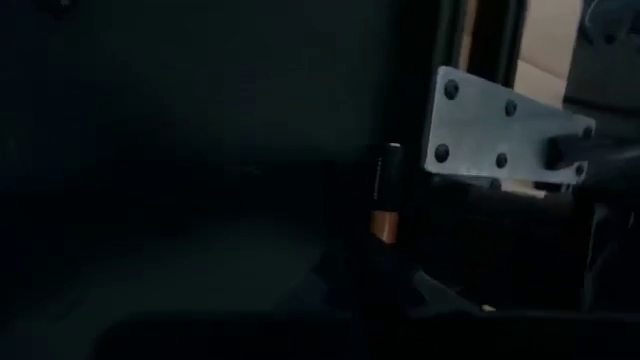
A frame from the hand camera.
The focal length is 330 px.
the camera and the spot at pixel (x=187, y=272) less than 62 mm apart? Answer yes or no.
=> no
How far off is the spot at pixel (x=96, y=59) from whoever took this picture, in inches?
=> approx. 3.9 in
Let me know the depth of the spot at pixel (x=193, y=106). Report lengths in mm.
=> approx. 115 mm
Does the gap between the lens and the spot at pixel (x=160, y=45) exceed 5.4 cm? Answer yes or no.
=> yes
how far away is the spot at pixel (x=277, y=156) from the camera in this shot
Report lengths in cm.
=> approx. 13.5 cm
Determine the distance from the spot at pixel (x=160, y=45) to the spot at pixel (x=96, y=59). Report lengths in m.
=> approx. 0.019 m
